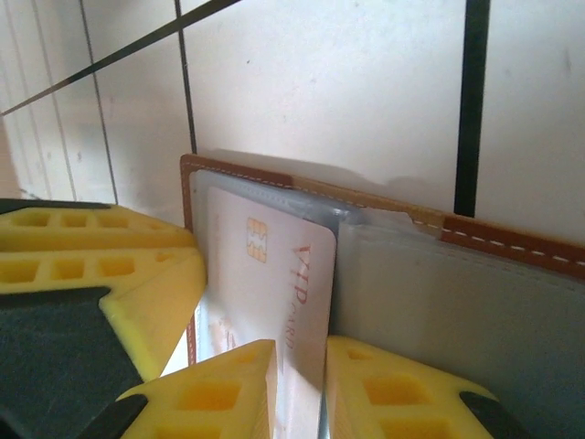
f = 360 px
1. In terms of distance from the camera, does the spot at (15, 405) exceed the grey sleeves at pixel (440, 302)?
Yep.
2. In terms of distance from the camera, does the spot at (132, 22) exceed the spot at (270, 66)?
Yep.
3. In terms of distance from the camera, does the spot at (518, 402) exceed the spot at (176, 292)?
Nope.
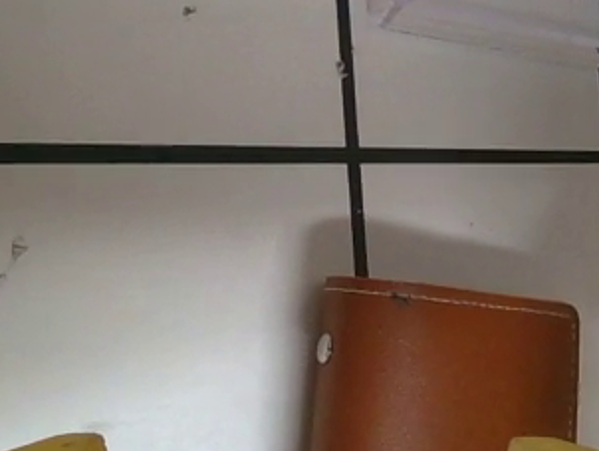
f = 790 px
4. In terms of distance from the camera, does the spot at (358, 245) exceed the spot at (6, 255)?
Yep.
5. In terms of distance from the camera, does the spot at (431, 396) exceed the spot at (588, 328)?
Nope.
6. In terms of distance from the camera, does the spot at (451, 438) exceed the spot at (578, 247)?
Nope.
